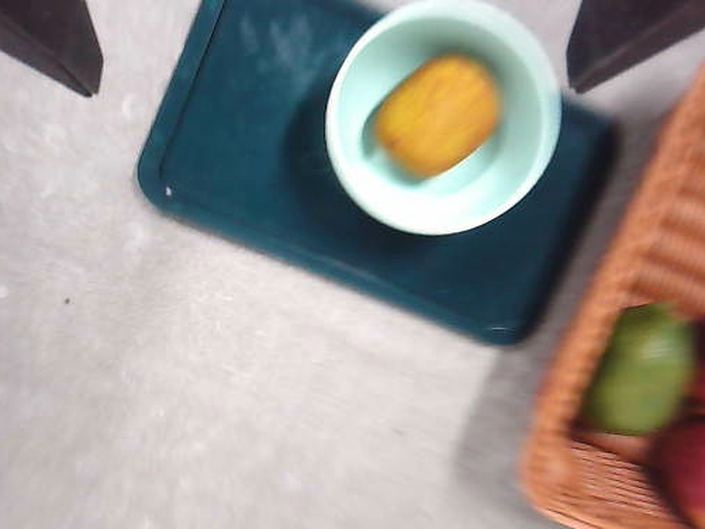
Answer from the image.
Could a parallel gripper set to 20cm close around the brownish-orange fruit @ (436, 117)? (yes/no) yes
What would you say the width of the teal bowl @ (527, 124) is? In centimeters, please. 12.9cm
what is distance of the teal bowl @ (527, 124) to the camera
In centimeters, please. 34.8cm
